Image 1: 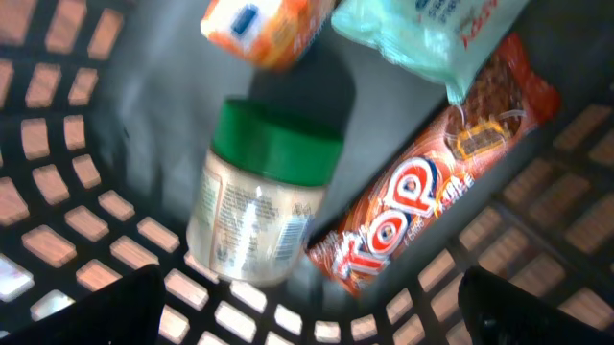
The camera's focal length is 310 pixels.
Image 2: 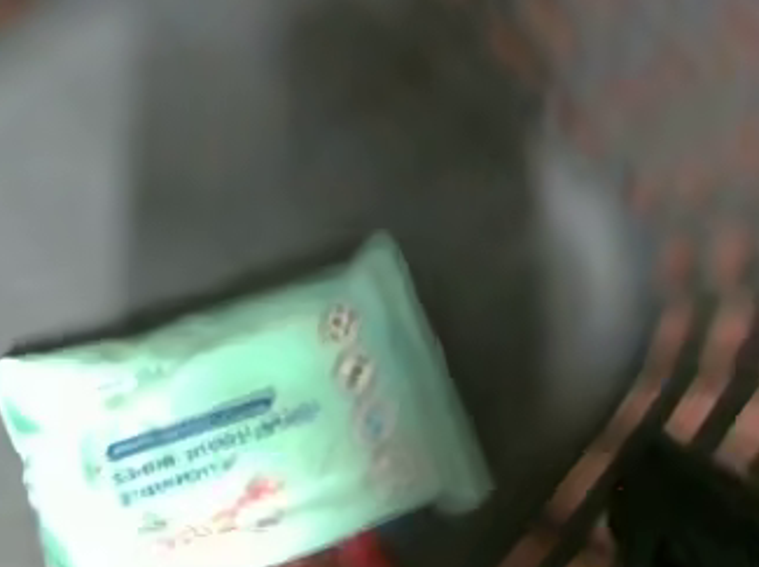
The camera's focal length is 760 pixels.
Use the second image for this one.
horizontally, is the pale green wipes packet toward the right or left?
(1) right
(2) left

2

